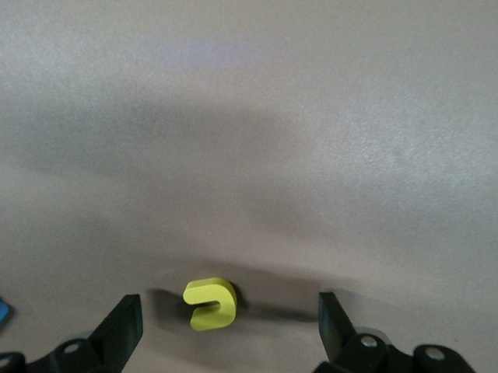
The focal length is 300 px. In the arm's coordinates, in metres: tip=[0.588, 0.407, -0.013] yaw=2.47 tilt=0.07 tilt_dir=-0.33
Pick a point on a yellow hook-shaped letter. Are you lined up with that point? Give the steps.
Yellow hook-shaped letter: at (226, 305)
Spot straight below the gripper: (231, 297)
Gap right in the image ~ 0.000 m
Gap up in the image ~ 0.004 m
Image right, in the arm's axes = (cos(yaw), sin(yaw)) = (cos(2.47), sin(2.47)) = (-0.783, 0.622)
Image up, in the arm's axes = (-sin(yaw), cos(yaw)) = (-0.622, -0.783)
Move = gap right * image right + gap up * image up = 0.000 * (-0.783, 0.622) + 0.004 * (-0.622, -0.783) = (-0.002, -0.003) m
Goal = tip + move = (0.588, 0.407) + (-0.002, -0.003) = (0.586, 0.404) m
Length of the move = sqrt((-0.002)**2 + (-0.003)**2) = 0.004 m
Lined up (within 0.02 m)? 0.004 < 0.02, so yes
